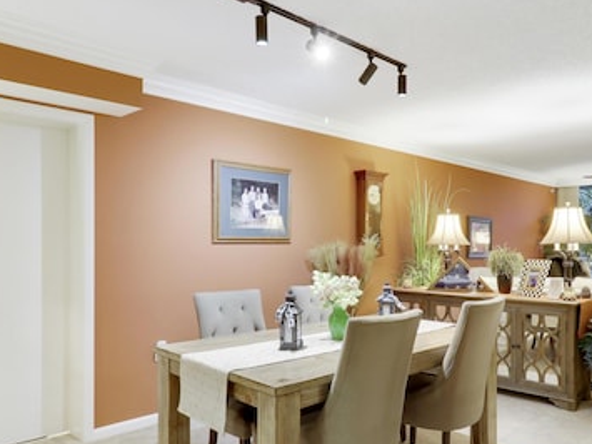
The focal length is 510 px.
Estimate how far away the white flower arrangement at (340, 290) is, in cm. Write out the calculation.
Opposite edges: (313, 290), (362, 290)
Real span ≈ 26.3 cm
Span in pixels = 362 - 313 = 49 px
Distance from the camera = focal length × real span / span in pixels = 510 × 26.3 / 49 = 273.7 cm
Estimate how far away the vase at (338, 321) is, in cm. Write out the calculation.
Opposite edges: (341, 306), (333, 340)
Real span ≈ 19.4 cm
Span in pixels = √((341 - 333)² + (340 - 306)²) = 35 px
Distance from the camera = focal length × real span / span in pixels = 510 × 19.4 / 35 = 282.7 cm
